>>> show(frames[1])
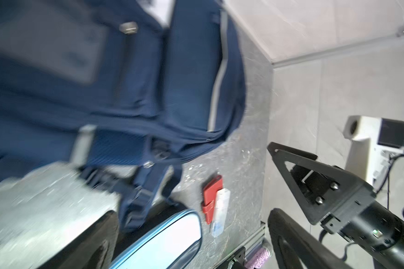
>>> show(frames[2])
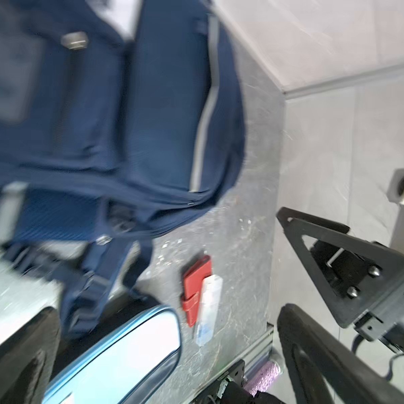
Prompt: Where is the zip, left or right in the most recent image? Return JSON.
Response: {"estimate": "left"}

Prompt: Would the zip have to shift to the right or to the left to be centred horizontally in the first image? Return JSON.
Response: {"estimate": "right"}

